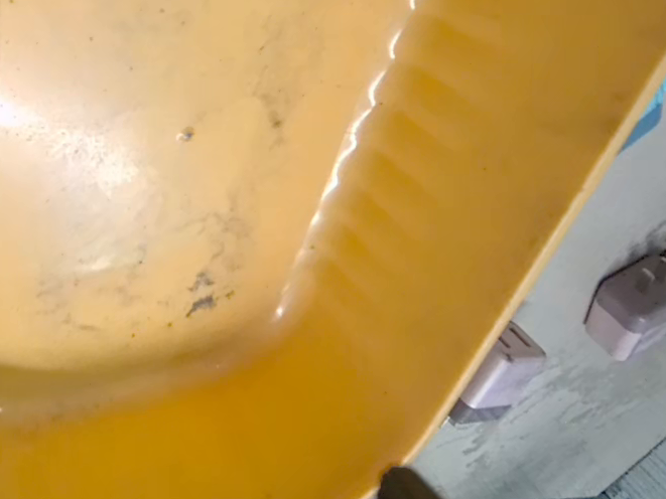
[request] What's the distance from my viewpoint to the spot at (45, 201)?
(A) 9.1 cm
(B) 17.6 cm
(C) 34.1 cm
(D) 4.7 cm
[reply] B
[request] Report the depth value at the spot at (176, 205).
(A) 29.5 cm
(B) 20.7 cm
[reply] B
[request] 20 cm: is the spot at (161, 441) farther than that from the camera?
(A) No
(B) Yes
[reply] B
